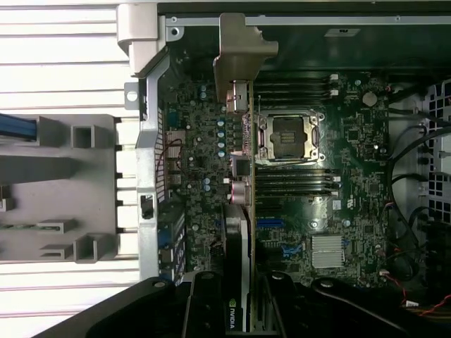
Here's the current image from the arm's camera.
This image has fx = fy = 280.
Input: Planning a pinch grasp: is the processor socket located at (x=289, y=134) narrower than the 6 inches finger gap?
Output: yes
